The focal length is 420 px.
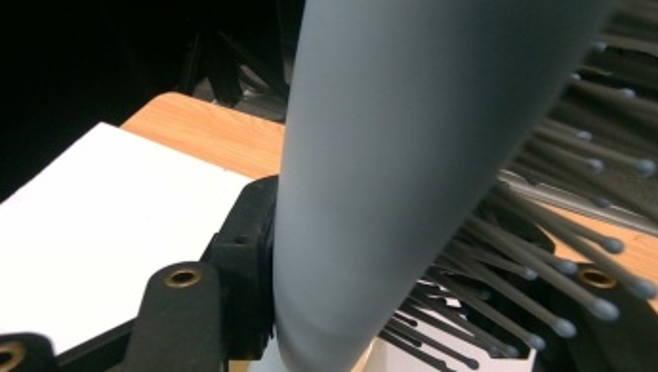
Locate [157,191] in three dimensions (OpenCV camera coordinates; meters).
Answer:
(-0.174, 0.006, 0.420)

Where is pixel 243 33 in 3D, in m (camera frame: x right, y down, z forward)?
(-0.308, -0.547, 1.504)

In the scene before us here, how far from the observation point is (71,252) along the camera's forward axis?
380 mm

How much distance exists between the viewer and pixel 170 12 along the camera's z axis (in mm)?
1321

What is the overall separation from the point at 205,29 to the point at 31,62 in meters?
0.551

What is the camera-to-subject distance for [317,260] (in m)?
0.066

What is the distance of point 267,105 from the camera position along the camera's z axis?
163.7 centimetres

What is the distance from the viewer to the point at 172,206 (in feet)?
1.322

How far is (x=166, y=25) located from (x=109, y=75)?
0.837ft

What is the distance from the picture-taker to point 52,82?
3.453 ft

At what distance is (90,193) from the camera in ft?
1.405

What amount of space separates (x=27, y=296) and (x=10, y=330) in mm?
30

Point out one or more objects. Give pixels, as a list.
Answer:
- bristles (536,285)

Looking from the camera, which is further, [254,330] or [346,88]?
[254,330]

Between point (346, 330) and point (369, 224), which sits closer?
point (369, 224)

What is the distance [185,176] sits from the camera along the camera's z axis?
42.9 centimetres

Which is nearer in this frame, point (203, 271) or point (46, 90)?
point (203, 271)

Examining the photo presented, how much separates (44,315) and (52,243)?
78 millimetres
